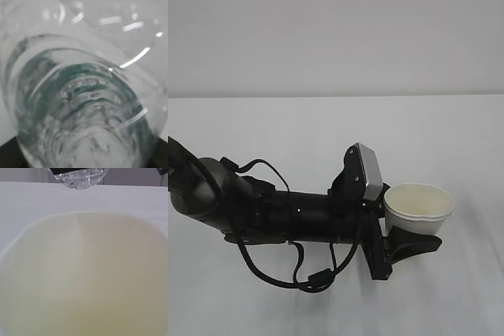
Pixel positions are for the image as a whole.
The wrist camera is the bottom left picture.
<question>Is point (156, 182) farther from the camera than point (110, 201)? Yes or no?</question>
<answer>yes</answer>
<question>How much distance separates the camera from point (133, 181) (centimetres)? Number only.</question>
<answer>157</answer>
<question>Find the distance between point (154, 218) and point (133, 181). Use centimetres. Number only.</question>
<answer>130</answer>
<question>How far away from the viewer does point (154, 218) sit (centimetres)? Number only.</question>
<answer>37</answer>
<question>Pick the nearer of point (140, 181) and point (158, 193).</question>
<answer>point (158, 193)</answer>
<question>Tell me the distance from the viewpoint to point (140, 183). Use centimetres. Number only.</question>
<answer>158</answer>
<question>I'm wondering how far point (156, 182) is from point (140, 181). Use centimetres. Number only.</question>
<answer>11</answer>
